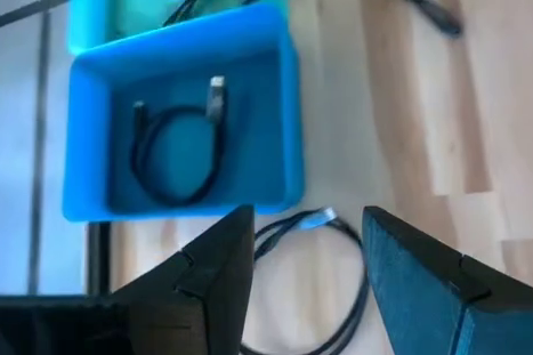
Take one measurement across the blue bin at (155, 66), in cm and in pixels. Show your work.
Actual size ~ 19.1 cm
Opposite edges: (175, 26), (184, 215)
Size in pixels = sqrt((184 - 175)**2 + (215 - 26)**2) = 189 px
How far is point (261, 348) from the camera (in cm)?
35.6
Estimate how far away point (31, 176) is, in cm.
184.3
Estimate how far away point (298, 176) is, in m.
0.338
